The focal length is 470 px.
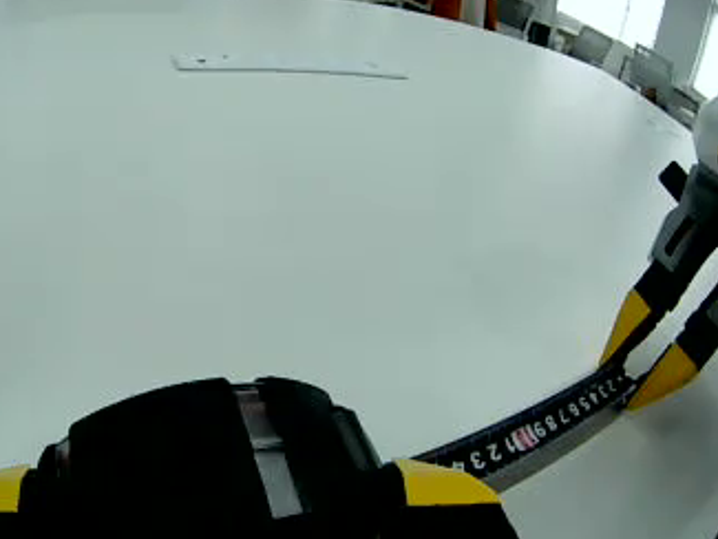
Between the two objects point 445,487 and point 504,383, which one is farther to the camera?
point 504,383

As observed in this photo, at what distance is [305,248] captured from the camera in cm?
25.4

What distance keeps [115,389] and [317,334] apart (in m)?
0.092

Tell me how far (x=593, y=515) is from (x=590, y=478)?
1.9 cm

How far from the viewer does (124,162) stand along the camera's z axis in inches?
10.84

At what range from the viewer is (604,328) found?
0.875 feet

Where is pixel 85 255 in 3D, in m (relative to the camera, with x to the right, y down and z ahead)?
(-0.139, -0.006, 0.210)

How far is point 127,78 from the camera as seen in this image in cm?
37.5

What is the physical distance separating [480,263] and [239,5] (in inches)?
24.52

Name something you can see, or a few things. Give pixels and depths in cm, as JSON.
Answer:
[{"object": "black tape measure case", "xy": [204, 518], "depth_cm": 7.6}]

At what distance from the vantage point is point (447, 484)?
0.098 m

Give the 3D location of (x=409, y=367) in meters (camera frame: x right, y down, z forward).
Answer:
(0.024, 0.045, 0.212)

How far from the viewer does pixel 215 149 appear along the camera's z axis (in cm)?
30.9

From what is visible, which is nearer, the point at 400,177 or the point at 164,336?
the point at 164,336

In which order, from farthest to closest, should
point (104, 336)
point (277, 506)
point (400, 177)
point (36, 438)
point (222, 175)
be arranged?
point (400, 177), point (222, 175), point (104, 336), point (36, 438), point (277, 506)

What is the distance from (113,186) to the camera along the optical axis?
0.833ft

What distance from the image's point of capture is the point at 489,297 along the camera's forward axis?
0.858 ft

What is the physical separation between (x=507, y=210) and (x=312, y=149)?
0.152 meters
